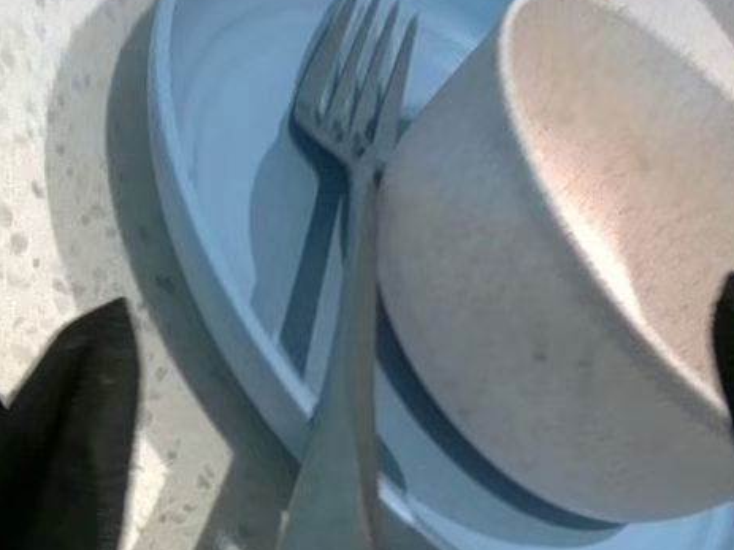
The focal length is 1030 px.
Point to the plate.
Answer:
(244, 86)

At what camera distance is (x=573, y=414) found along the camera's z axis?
204mm

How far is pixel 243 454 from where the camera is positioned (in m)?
0.20

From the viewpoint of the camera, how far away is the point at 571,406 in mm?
204

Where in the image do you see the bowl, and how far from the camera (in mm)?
(563,276), 192 mm

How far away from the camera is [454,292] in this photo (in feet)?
0.69

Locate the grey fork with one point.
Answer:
(333, 431)

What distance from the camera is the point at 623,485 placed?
213 millimetres

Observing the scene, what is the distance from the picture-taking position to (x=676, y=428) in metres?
0.20

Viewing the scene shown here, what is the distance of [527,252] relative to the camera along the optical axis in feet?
0.64
